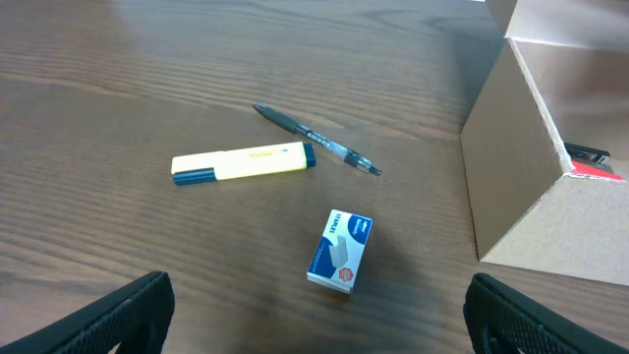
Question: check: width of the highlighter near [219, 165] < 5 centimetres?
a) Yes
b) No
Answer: a) Yes

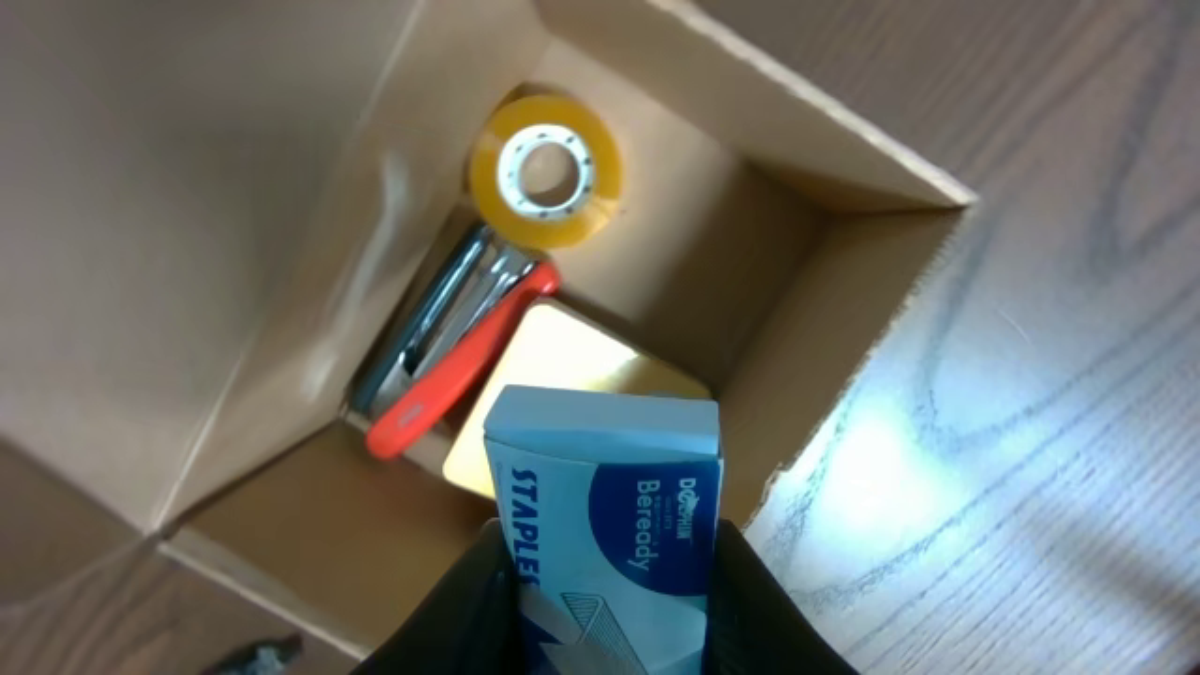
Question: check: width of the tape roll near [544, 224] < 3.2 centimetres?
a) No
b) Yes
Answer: a) No

